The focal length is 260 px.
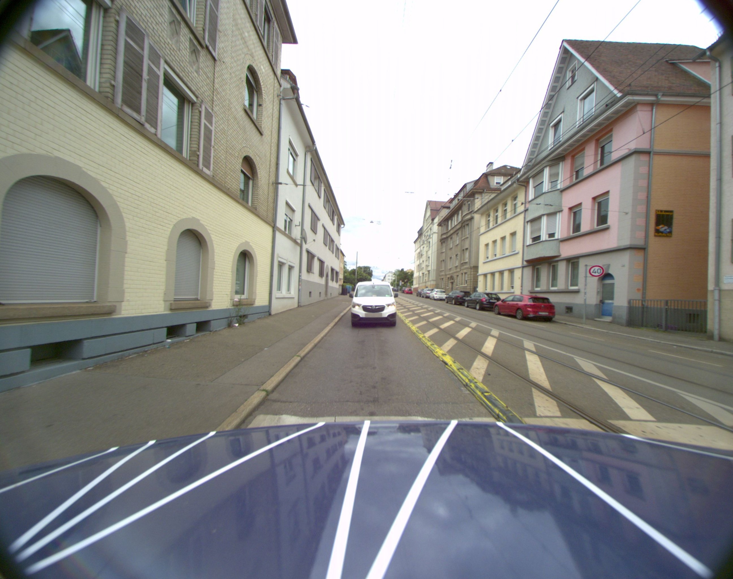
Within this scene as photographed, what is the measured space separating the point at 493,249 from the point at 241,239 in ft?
81.5

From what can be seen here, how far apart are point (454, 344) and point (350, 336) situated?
3.48 m

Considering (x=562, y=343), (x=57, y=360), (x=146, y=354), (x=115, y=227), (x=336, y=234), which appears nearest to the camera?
(x=57, y=360)

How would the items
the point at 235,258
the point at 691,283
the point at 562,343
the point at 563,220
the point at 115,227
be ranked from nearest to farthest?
the point at 115,227, the point at 235,258, the point at 562,343, the point at 691,283, the point at 563,220

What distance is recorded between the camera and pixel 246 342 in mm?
6980

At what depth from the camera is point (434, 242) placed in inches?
2068

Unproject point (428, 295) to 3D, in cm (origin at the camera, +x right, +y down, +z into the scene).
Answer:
(925, 43, 3928)

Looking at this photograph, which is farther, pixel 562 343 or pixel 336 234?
pixel 336 234

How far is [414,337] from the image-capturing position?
922cm

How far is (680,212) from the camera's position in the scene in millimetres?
12194

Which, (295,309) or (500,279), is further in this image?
(500,279)

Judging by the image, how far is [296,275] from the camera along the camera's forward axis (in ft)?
47.9

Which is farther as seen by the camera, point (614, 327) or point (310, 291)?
point (310, 291)

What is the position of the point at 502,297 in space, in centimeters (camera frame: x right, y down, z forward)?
(1253, 50, 2393)

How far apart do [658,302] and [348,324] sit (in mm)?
14689

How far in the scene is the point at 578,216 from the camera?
16.1 m

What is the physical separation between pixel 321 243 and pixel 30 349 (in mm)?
17990

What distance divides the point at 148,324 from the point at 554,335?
14.7 meters

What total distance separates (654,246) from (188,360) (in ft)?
62.1

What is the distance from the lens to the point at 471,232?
1310 inches

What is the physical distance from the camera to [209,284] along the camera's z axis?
6938mm

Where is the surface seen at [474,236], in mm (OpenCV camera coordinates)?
(13451, -7068, 32382)

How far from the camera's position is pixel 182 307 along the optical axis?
6.25m
